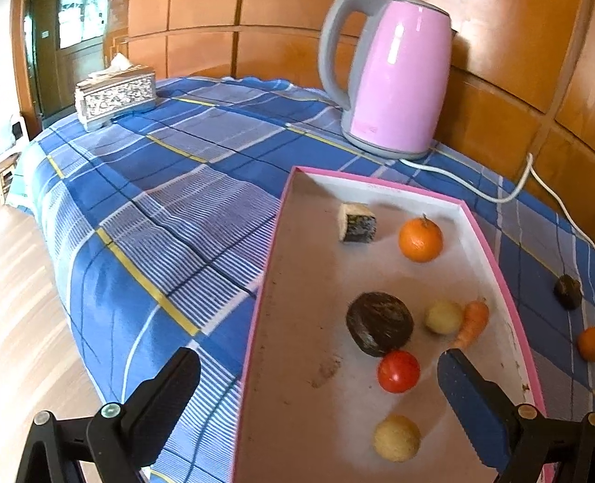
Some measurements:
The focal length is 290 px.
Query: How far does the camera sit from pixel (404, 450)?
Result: around 0.106m
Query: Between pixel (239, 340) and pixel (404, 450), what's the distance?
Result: around 0.117m
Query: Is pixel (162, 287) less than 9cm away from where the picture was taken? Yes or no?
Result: no
